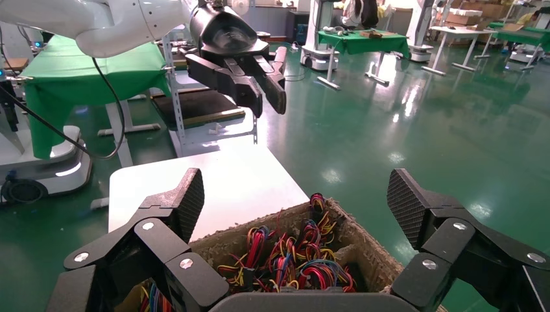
The depth of the spot at pixel 346,169 is 2.1m.
In this photo, of the spot at pixel 475,154 and the spot at pixel 362,208, the one closer to the camera is the spot at pixel 362,208.
The distance from the spot at pixel 475,154 to the spot at pixel 301,125 is 1.5m.
Seen from the camera, the spot at pixel 301,125 lies at a depth of 2.7m.
Seen from the camera, the spot at pixel 417,145 lies at a depth of 2.5m.
Along the camera's viewing axis, the spot at pixel 13,287 is 1.3m out.
